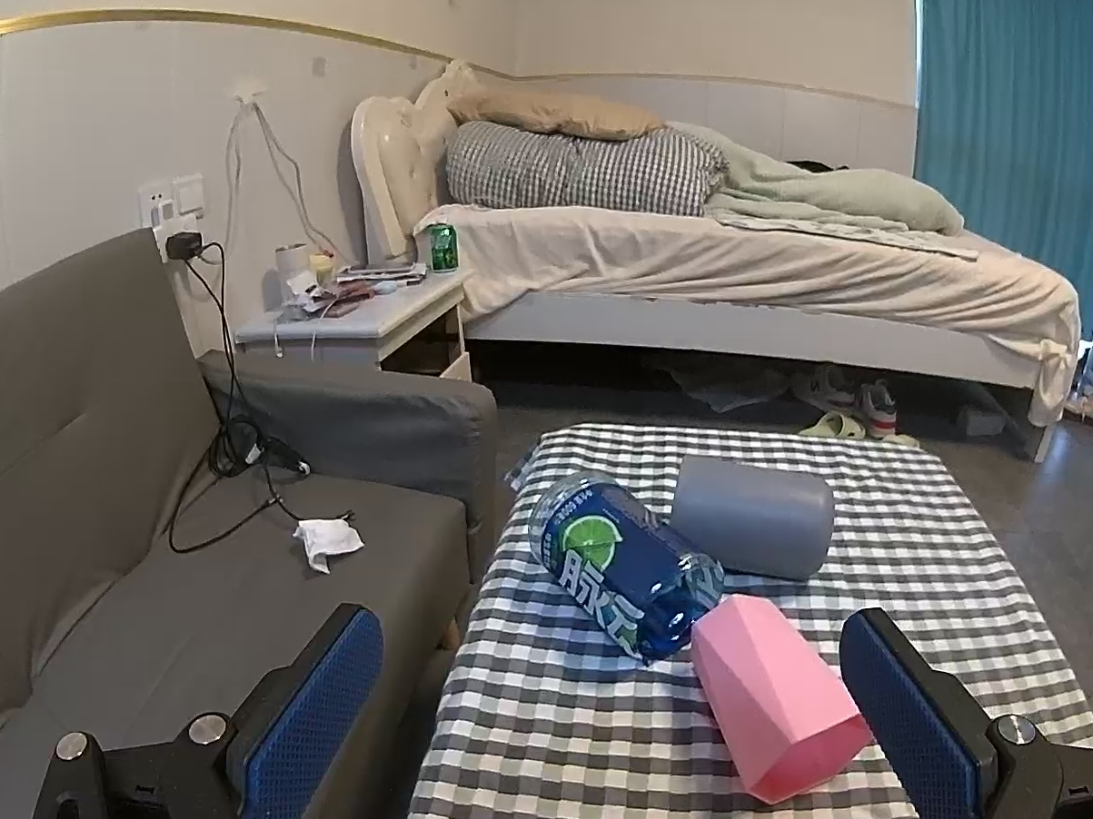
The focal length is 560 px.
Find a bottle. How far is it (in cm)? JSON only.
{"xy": [631, 569], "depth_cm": 28.3}
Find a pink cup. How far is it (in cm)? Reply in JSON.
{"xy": [789, 721], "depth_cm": 20.1}
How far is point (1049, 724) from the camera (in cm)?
22.9
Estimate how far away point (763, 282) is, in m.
1.348
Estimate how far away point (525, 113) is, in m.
1.552
